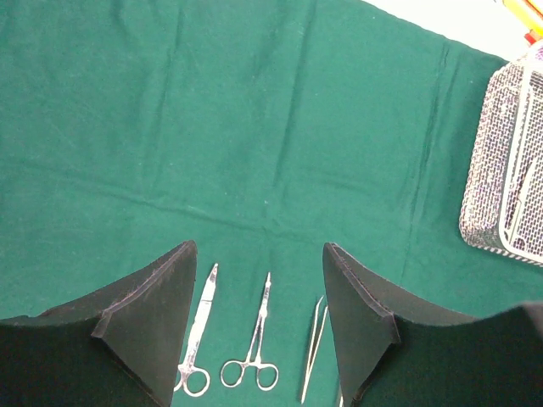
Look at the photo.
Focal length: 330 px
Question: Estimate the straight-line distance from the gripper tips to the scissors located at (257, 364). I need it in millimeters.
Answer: around 253 millimeters

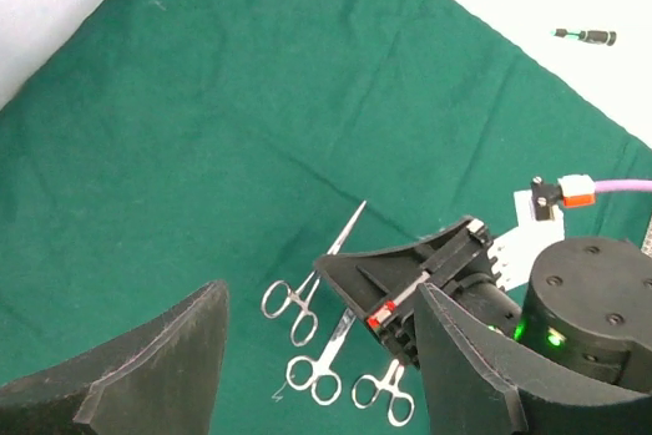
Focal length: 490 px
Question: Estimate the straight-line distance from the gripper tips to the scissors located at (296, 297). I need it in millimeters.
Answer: around 295 millimeters

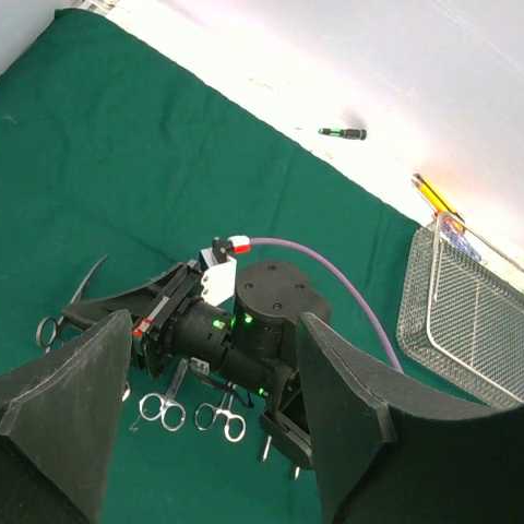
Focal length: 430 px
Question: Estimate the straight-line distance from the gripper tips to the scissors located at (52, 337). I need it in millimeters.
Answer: around 339 millimeters

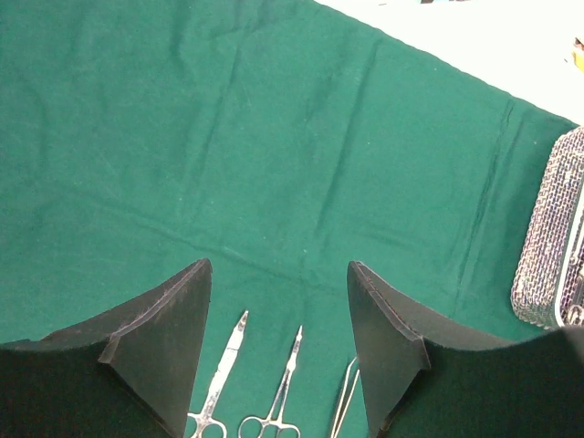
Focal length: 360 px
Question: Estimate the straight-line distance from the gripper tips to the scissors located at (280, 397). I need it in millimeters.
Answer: around 259 millimeters

